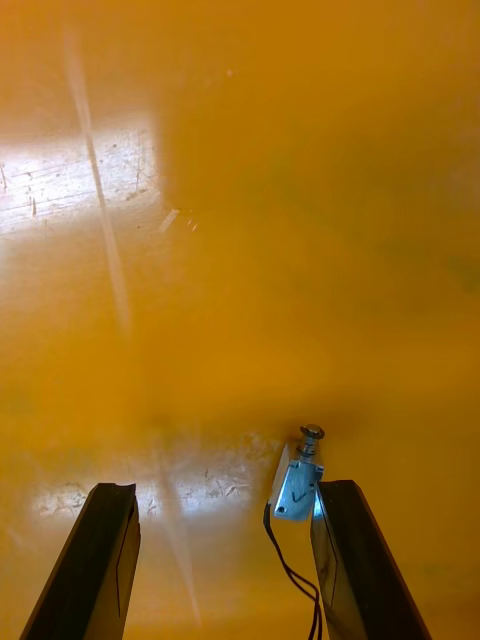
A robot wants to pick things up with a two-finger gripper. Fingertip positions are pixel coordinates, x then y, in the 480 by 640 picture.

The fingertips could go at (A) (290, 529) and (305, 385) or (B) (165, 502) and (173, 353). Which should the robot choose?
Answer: A

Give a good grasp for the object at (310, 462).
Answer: [[246, 444], [344, 479]]

